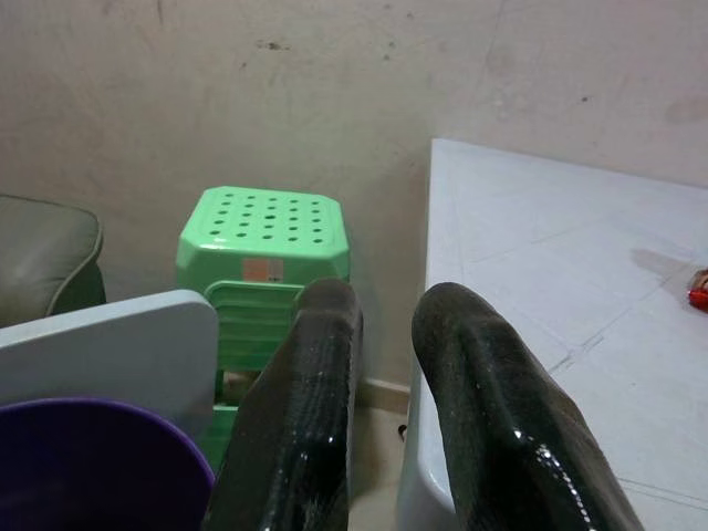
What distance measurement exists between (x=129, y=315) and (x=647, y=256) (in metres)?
0.534

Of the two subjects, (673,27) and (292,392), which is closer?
(292,392)

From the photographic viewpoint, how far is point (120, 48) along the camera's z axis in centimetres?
88.5

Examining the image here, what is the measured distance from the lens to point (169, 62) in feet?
2.912

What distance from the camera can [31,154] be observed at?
1016 millimetres

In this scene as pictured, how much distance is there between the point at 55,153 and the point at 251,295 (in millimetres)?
663

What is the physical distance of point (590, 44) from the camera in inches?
32.75

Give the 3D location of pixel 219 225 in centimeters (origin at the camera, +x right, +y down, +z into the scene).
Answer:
(-22.8, -6.3, 73.3)

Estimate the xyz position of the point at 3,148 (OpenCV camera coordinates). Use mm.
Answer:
(-811, -263, 1020)

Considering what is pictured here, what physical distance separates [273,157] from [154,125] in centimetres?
26.3

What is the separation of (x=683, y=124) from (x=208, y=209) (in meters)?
0.904

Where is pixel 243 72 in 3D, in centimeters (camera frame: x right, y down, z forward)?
(-22.7, -37.8, 88.2)

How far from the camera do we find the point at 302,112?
0.903 metres

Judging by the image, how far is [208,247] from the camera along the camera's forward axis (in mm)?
677

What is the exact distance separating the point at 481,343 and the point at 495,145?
2.938 feet

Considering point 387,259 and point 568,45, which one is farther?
point 387,259

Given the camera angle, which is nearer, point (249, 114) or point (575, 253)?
point (575, 253)

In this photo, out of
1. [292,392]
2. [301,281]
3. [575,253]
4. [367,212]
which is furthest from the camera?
[367,212]

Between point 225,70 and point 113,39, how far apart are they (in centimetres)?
22.8

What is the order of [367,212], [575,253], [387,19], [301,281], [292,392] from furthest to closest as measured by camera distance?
[367,212] > [387,19] > [301,281] > [575,253] > [292,392]

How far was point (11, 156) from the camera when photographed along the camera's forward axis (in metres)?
1.026

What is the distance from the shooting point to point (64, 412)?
1.295 ft

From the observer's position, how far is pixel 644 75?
2.766 feet
